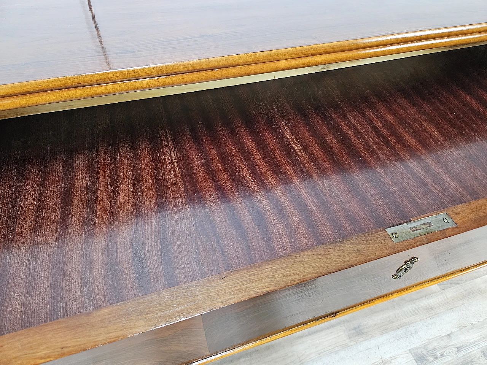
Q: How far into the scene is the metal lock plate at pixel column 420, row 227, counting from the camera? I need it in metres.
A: 0.548
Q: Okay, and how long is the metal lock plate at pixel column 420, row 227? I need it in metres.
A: 0.066
